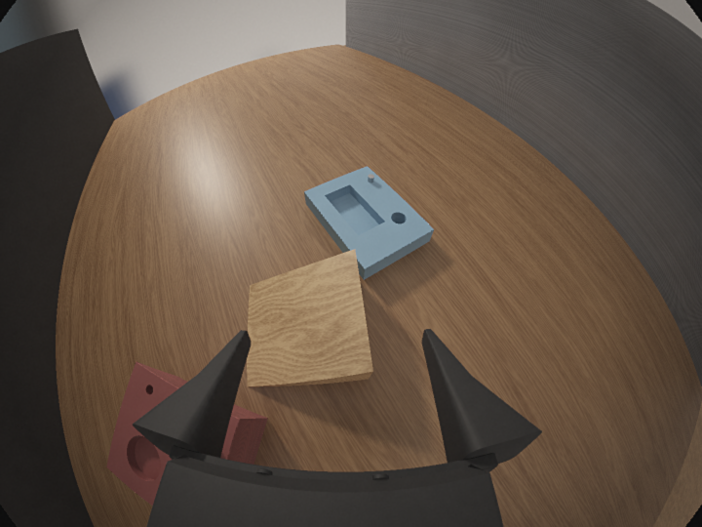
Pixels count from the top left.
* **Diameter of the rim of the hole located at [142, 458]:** 4 centimeters
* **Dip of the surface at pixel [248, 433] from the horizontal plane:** 90 deg
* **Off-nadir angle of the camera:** 32 deg
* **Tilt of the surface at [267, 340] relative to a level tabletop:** 24 deg
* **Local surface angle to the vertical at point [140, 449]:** 89 deg
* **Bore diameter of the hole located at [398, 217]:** 2 centimeters
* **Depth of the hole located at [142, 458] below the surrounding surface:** 1 centimeter
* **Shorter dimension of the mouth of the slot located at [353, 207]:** 4 centimeters
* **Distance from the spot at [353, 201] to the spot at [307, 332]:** 18 centimeters
